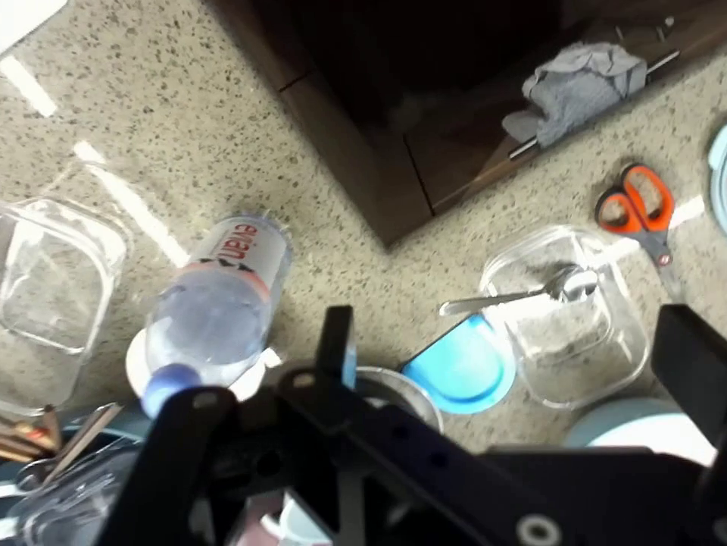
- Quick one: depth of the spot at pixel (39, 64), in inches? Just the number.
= 18.8
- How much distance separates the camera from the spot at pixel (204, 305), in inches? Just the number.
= 14.4
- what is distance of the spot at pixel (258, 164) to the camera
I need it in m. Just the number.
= 0.510
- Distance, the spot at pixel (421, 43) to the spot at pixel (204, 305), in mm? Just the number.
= 1012
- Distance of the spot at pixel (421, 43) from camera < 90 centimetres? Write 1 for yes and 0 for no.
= 0
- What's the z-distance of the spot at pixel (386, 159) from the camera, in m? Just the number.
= 1.081
